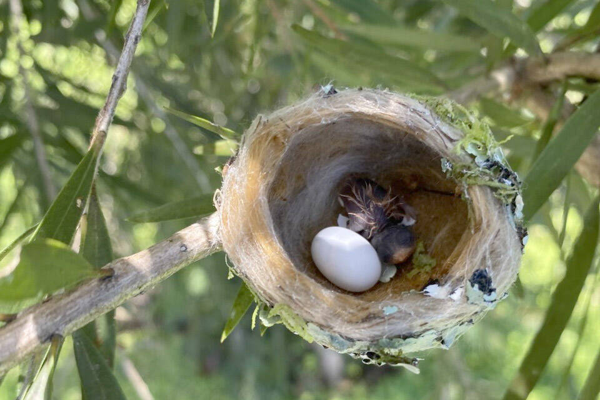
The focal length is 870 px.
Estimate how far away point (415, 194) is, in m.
0.155
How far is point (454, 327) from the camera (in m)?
0.112
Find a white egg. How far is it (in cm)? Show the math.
Position in the image: (346, 259)
Edges: (316, 235), (376, 282)
Apparent size = √((376 - 316)² + (282 - 235)²) = 76 px
Actual size ≈ 1.2 cm
Depth = focal length · actual size / apparent size = 870 · 1.2 / 76 = 13.7 cm
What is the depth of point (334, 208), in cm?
15.8
